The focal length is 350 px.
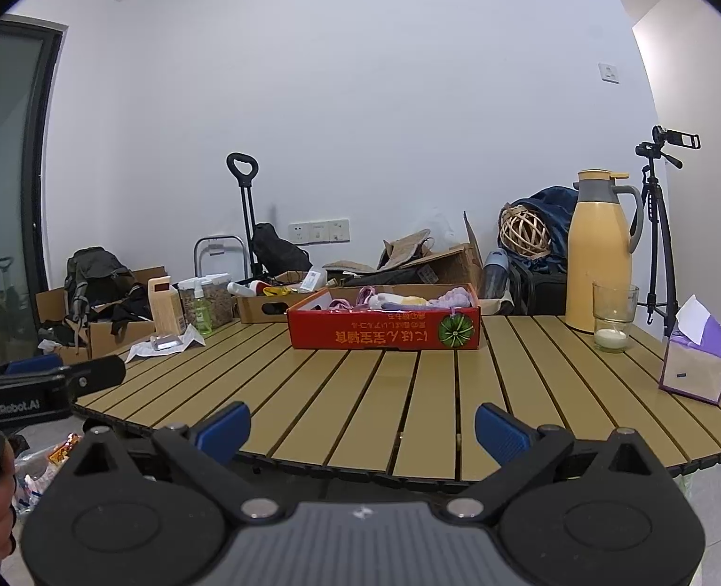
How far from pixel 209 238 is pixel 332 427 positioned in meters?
1.376

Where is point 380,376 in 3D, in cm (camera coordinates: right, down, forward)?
(2.7, 11.5, 47.3)

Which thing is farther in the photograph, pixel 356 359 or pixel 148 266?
pixel 148 266

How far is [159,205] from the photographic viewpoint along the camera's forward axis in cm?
152.8

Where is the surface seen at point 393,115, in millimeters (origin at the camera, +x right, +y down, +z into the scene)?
(126, -691, 1231)

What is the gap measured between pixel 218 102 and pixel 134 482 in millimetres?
1736

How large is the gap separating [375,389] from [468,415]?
12.9 cm

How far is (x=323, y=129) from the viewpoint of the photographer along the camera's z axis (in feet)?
4.274

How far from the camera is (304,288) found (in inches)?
31.20

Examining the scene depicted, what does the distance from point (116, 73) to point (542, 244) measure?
2.484m

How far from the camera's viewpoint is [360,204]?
4.349 feet

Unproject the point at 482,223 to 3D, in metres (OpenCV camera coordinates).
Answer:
(0.449, -0.265, 1.227)

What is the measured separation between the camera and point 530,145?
1127mm

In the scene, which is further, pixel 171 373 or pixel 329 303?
pixel 329 303

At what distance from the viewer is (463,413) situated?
352 millimetres

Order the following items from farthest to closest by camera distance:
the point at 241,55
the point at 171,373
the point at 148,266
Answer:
the point at 148,266 > the point at 241,55 > the point at 171,373

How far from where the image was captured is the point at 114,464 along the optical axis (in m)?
0.060

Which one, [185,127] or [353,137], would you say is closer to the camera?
[353,137]

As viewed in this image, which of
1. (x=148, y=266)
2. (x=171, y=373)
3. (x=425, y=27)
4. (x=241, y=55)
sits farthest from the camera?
(x=148, y=266)

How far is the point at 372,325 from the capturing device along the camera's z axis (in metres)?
0.560

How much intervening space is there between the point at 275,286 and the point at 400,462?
685mm

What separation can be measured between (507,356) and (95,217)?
2.158m

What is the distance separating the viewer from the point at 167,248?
1562 mm
